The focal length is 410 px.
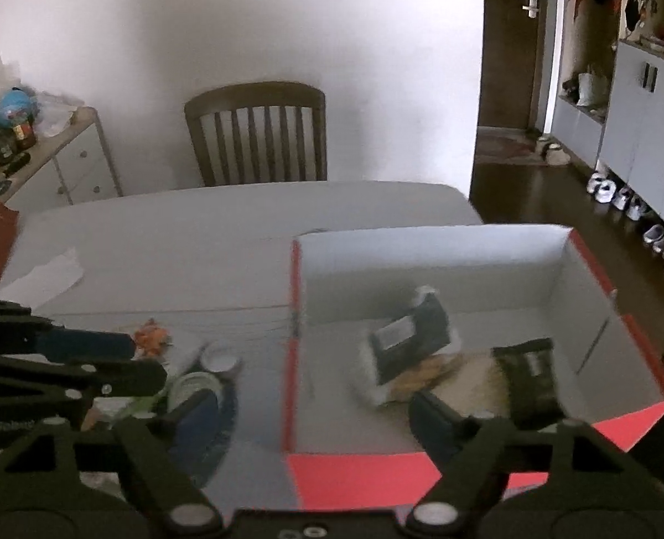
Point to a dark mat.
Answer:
[220, 420]

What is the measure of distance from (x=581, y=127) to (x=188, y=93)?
2.467 m

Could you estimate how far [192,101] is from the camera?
118.4 cm

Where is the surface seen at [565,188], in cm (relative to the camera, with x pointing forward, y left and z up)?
(227.0, -147.8, 53.6)

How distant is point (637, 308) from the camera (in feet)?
4.805

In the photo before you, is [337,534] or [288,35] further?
[288,35]

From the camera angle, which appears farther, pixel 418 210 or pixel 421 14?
pixel 421 14

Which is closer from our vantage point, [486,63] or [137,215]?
[137,215]

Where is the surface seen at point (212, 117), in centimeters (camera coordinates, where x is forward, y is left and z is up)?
(125.9, 39.0, 50.9)

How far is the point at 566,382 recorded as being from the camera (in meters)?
0.355

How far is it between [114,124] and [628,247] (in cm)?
244.7

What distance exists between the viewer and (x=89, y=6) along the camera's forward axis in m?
0.959

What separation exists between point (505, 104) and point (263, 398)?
3153 mm

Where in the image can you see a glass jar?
(192,390)

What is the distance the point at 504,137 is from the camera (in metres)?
2.797

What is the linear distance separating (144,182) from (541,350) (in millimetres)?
1451

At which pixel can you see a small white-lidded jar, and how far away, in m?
[220, 357], 0.395 m

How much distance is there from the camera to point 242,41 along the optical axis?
3.666ft

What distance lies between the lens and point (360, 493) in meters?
0.257

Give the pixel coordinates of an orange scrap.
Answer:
(151, 338)

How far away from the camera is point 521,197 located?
7.147ft
